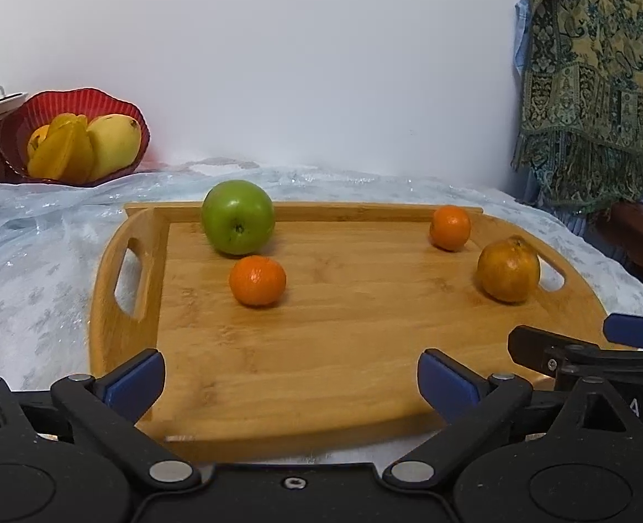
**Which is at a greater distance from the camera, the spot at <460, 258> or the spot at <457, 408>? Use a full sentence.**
Of the pair the spot at <460, 258> and the spot at <457, 408>, the one farther out is the spot at <460, 258>.

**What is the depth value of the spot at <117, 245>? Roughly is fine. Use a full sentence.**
The spot at <117, 245> lies at roughly 25 centimeters from the camera.

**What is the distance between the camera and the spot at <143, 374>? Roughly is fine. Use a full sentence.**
The z-distance from the camera to the spot at <143, 374> is 12 centimeters.

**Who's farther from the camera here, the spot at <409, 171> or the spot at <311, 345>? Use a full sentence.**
When the spot at <409, 171> and the spot at <311, 345> are compared by camera distance, the farther is the spot at <409, 171>.

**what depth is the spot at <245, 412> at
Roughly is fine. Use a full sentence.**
The depth at the spot at <245, 412> is 19 centimeters.

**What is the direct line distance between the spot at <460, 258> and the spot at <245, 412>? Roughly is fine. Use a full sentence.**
The spot at <460, 258> and the spot at <245, 412> are 26 centimeters apart.

